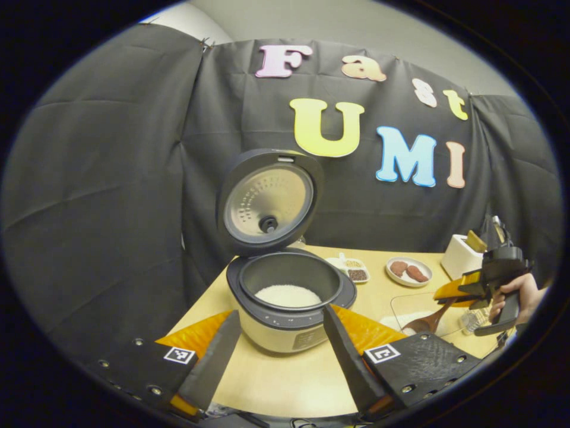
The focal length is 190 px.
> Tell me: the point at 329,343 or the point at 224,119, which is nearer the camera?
point at 329,343
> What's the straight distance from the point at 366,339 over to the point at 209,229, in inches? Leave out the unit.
37.5
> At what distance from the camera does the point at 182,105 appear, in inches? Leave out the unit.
27.9
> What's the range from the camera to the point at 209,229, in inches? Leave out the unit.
36.4
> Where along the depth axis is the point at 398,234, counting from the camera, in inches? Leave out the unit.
35.6
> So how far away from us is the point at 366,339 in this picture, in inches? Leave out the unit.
3.1
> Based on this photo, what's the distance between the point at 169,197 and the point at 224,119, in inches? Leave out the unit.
19.6
